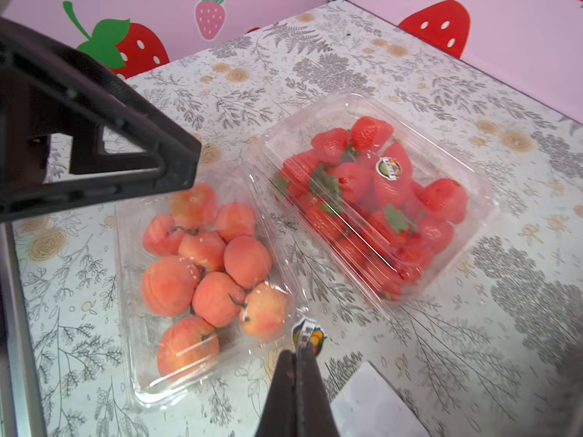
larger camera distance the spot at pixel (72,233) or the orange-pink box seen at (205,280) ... the spot at pixel (72,233)
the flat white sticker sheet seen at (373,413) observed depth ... 21.0 cm
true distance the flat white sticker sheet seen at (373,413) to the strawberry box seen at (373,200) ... 16.6 cm
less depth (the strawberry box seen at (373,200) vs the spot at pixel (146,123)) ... the spot at pixel (146,123)
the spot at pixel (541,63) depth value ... 41.5 cm
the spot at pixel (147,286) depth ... 20.7 cm
